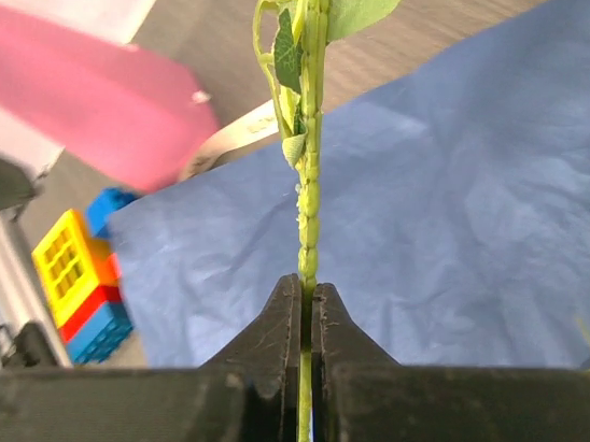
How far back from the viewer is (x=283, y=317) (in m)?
0.106

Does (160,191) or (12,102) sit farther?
(160,191)

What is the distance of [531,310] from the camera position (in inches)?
9.94

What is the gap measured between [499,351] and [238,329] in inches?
7.02

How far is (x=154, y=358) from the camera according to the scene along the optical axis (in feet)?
1.204

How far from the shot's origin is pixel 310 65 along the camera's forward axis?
4.40 inches

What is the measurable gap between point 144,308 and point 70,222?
147 mm

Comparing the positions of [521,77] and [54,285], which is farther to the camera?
[54,285]

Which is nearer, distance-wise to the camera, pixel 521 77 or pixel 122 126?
pixel 521 77

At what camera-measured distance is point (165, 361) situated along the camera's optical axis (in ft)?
1.190

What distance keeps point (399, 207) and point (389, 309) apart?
0.221ft

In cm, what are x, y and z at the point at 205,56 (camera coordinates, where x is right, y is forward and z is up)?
(-8.5, 45.1, 15.6)

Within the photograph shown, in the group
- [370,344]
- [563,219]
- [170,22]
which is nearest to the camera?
[370,344]

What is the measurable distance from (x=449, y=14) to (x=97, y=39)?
0.261 meters

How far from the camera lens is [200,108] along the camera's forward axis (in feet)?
1.361

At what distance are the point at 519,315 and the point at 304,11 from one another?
0.218 m

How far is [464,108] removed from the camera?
29.9 cm

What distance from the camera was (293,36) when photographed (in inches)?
4.37

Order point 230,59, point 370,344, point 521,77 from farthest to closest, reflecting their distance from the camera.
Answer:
point 230,59
point 521,77
point 370,344

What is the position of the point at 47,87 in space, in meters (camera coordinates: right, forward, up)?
(-0.167, 0.325, 0.090)

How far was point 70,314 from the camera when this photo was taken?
43.0cm

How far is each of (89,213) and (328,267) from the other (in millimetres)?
252

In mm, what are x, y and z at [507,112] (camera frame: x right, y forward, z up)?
(131, 283, 67)
